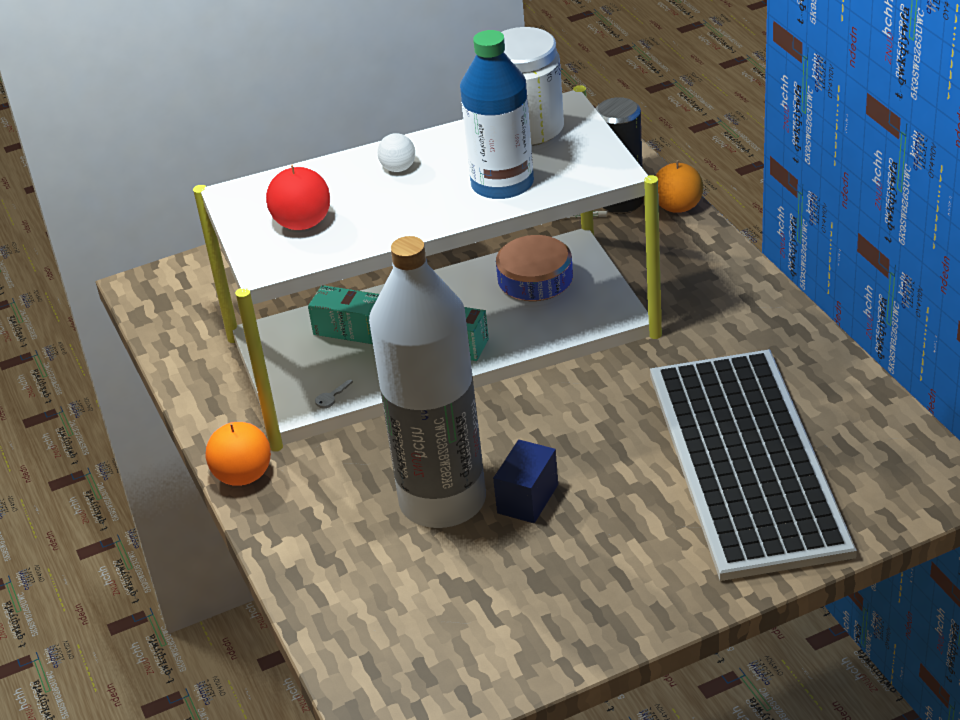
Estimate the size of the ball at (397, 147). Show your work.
True size ≈ 3.9 cm
Opposite edges: (387, 169), (404, 135)
Size in pixels = √((404 - 387)² + (169 - 135)²) = 38 px
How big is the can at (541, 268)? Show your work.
True size ≈ 8.4 cm
Opposite edges: (496, 268), (572, 268)
Size in pixels = 572 - 496 = 76 px
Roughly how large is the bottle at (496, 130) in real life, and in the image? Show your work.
True size ≈ 17.4 cm
Opposite edges: (488, 30), (503, 198)
Size in pixels = √((503 - 488)² + (198 - 30)²) = 169 px
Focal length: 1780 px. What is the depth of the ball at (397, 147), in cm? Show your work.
Distance from the camera = focal length · true size / size in pixels = 1780 · 3.9 / 38 = 182.7 cm
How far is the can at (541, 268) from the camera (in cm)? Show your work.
Distance from the camera = focal length · true size / size in pixels = 1780 · 8.4 / 76 = 196.7 cm
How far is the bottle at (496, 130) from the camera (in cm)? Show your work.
Distance from the camera = focal length · true size / size in pixels = 1780 · 17.4 / 169 = 183.3 cm
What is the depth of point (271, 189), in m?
1.762
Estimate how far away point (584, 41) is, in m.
4.203
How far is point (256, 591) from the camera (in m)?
1.696
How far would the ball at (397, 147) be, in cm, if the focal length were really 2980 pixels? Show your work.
Distance from the camera = focal length · true size / size in pixels = 2980 · 3.9 / 38 = 305.8 cm
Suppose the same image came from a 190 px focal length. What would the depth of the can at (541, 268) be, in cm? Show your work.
Distance from the camera = focal length · true size / size in pixels = 190 · 8.4 / 76 = 21.0 cm
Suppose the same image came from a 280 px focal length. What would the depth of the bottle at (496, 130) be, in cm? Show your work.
Distance from the camera = focal length · true size / size in pixels = 280 · 17.4 / 169 = 28.8 cm
